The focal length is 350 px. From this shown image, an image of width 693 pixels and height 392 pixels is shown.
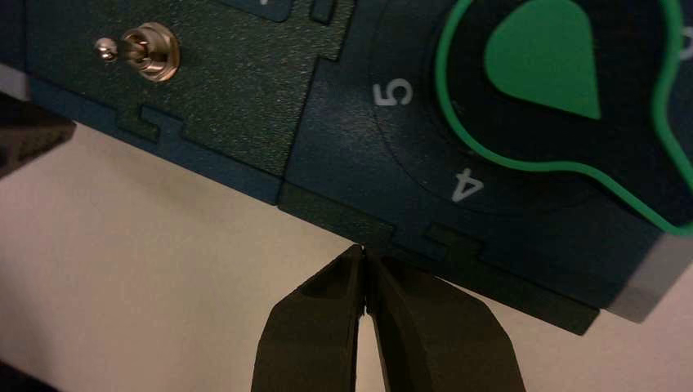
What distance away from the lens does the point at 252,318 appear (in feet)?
0.754

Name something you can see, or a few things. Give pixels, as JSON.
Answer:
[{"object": "green knob", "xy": [547, 53]}]
